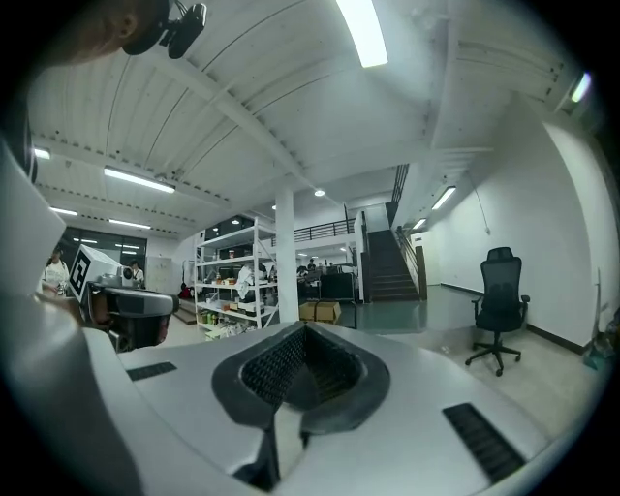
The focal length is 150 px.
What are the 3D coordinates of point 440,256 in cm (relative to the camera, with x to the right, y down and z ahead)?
(448.4, 19.5, 388.0)

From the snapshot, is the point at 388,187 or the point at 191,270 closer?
the point at 191,270

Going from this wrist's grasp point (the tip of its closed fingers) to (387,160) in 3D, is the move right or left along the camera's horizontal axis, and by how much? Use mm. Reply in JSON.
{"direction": "right", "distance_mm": 1191}

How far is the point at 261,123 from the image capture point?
135.4cm

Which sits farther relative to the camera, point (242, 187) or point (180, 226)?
point (180, 226)

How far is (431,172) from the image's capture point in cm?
194.0

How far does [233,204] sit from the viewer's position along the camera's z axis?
3.05m

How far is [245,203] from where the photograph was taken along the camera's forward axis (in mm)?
2857

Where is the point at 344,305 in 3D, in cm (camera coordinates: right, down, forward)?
(93.9, 136.5, 341.5)

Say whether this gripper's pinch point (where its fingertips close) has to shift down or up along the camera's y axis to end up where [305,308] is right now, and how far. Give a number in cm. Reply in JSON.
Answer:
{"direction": "down", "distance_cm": 93.7}

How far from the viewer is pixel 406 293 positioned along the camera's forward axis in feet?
10.54

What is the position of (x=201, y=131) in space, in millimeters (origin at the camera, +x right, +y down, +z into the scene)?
(-1279, -1451, 1245)

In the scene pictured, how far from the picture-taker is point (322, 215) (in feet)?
28.29

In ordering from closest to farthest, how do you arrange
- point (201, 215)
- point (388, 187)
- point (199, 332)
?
1. point (199, 332)
2. point (201, 215)
3. point (388, 187)

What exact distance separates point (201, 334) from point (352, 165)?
4.05 m

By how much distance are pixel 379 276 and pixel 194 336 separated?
189.04 inches

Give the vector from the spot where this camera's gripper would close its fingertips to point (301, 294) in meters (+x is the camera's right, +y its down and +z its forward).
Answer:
(-0.139, 1.355, 4.486)

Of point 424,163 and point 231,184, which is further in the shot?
point 231,184

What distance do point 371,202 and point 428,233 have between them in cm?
439.4

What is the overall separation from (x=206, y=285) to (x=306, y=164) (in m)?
2.81

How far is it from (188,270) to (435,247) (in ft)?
30.94

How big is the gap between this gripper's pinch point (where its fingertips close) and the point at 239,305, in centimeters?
224.1

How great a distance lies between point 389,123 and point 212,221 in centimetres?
428.0

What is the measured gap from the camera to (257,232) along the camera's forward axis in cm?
197.6

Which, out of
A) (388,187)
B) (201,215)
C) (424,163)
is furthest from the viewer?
(388,187)

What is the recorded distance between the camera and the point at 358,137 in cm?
160.9

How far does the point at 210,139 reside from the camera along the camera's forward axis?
142.0 centimetres
